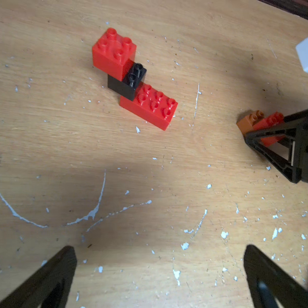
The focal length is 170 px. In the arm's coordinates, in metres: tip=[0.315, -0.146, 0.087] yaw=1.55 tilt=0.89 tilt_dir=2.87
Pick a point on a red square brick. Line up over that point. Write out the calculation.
Red square brick: at (112, 50)
Where the gripper would land: (130, 243)
Gap right in the image ≈ -0.036 m
Gap up in the image ≈ 0.158 m
Image right, in the arm's axes = (cos(yaw), sin(yaw)) = (cos(1.55), sin(1.55)) = (0.021, 1.000)
Image up, in the arm's axes = (-sin(yaw), cos(yaw)) = (-1.000, 0.021)
Move = gap right × image right + gap up × image up = -0.036 × (0.021, 1.000) + 0.158 × (-1.000, 0.021) = (-0.159, -0.033) m
New position = tip + move = (0.315, -0.146) + (-0.159, -0.033) = (0.156, -0.179) m
Length of the move = √((-0.159)² + (-0.033)²) = 0.162 m
Lined up already (within 0.02 m)? 0.162 ≥ 0.02, so no
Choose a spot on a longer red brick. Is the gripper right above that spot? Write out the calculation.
Longer red brick: at (151, 109)
Where the gripper would land: (130, 243)
Gap right in the image ≈ 0.013 m
Gap up in the image ≈ 0.131 m
Image right, in the arm's axes = (cos(yaw), sin(yaw)) = (cos(1.55), sin(1.55)) = (0.021, 1.000)
Image up, in the arm's axes = (-sin(yaw), cos(yaw)) = (-1.000, 0.021)
Move = gap right × image right + gap up × image up = 0.013 × (0.021, 1.000) + 0.131 × (-1.000, 0.021) = (-0.131, 0.016) m
New position = tip + move = (0.315, -0.146) + (-0.131, 0.016) = (0.184, -0.130) m
Length of the move = √((-0.131)² + 0.016²) = 0.132 m
Lined up (within 0.02 m)? 0.132 ≥ 0.02, so no
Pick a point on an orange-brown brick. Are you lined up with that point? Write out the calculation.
Orange-brown brick: at (247, 121)
Where the gripper would land: (130, 243)
Gap right in the image ≈ 0.148 m
Gap up in the image ≈ 0.140 m
Image right, in the arm's axes = (cos(yaw), sin(yaw)) = (cos(1.55), sin(1.55)) = (0.021, 1.000)
Image up, in the arm's axes = (-sin(yaw), cos(yaw)) = (-1.000, 0.021)
Move = gap right × image right + gap up × image up = 0.148 × (0.021, 1.000) + 0.140 × (-1.000, 0.021) = (-0.137, 0.151) m
New position = tip + move = (0.315, -0.146) + (-0.137, 0.151) = (0.178, 0.005) m
Length of the move = √((-0.137)² + 0.151²) = 0.204 m
Lined up (within 0.02 m)? 0.204 ≥ 0.02, so no
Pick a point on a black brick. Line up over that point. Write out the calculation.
Black brick: at (129, 79)
Where the gripper would land: (130, 243)
Gap right in the image ≈ -0.017 m
Gap up in the image ≈ 0.145 m
Image right, in the arm's axes = (cos(yaw), sin(yaw)) = (cos(1.55), sin(1.55)) = (0.021, 1.000)
Image up, in the arm's axes = (-sin(yaw), cos(yaw)) = (-1.000, 0.021)
Move = gap right × image right + gap up × image up = -0.017 × (0.021, 1.000) + 0.145 × (-1.000, 0.021) = (-0.145, -0.014) m
New position = tip + move = (0.315, -0.146) + (-0.145, -0.014) = (0.170, -0.160) m
Length of the move = √((-0.145)² + (-0.014)²) = 0.146 m
Lined up already (within 0.02 m)? 0.146 ≥ 0.02, so no
